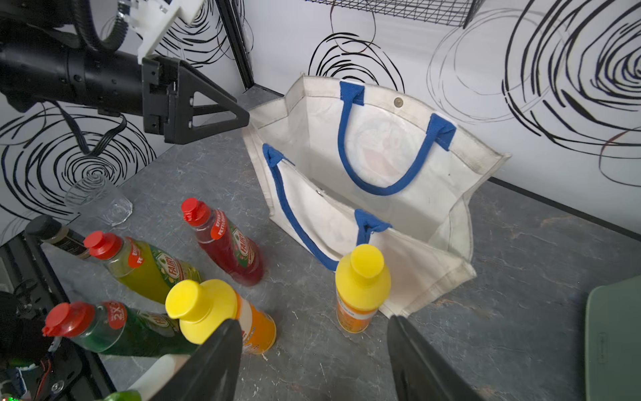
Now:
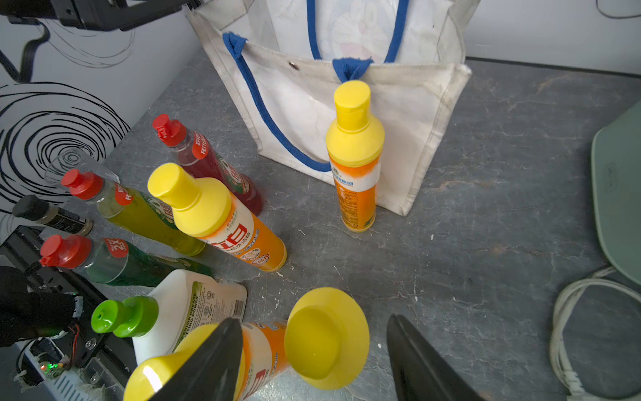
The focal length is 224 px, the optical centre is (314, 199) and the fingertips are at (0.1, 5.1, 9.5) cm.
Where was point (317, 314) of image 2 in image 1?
out of view
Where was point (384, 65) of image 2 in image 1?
[401, 233]
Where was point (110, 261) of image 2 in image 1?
[106, 331]
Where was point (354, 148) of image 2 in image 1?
[361, 298]
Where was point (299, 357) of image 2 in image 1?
out of view
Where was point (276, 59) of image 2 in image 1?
[306, 179]
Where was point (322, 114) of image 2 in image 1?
[336, 218]
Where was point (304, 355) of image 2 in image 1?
out of view
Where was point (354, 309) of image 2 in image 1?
out of view
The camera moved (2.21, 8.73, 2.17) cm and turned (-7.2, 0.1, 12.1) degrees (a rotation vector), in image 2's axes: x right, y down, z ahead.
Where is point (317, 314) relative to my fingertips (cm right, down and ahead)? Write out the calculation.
In image 1: out of view, so can't triangulate
Depth ≈ 11.8 cm
Right of the camera ≈ 0.2 cm
Down from the camera ≈ 5.7 cm
From the fingertips = (right, down, depth) - fingertips = (0.2, 5.7, 11.8) - (0.1, 5.1, 9.5) = (0.1, 0.6, 2.3) cm
Is that point where the fingertips would close? no
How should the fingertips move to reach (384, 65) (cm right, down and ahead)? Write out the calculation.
In image 1: (401, 233)
Lens distortion: small, but non-square pixels can throw off triangulation
Depth ≈ 18.1 cm
Right of the camera ≈ 5.7 cm
Down from the camera ≈ -10.1 cm
From the fingertips = (right, down, depth) - fingertips = (5.7, -10.1, 18.1) - (0.1, 5.1, 9.5) = (5.6, -15.2, 8.6) cm
Is that point where the fingertips would close? no
